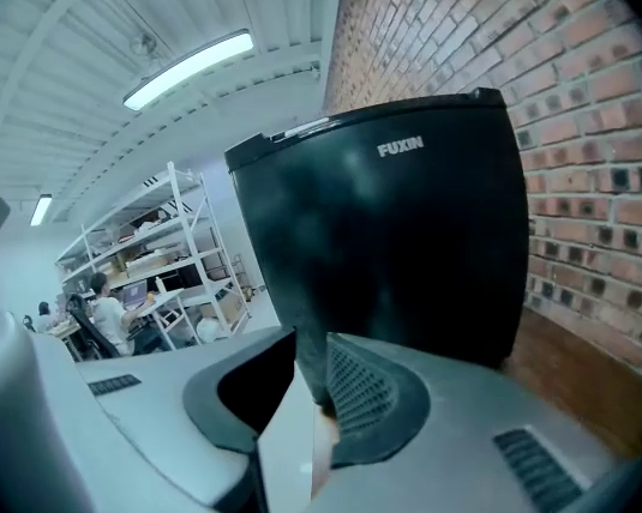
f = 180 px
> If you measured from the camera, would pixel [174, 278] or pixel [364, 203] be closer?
pixel [364, 203]
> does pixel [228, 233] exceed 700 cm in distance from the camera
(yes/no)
no
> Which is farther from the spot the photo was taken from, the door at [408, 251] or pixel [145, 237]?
pixel [145, 237]
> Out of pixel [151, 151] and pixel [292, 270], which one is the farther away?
pixel [151, 151]
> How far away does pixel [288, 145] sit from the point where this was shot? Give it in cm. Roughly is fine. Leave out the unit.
18
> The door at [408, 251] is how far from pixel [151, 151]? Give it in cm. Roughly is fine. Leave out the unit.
330
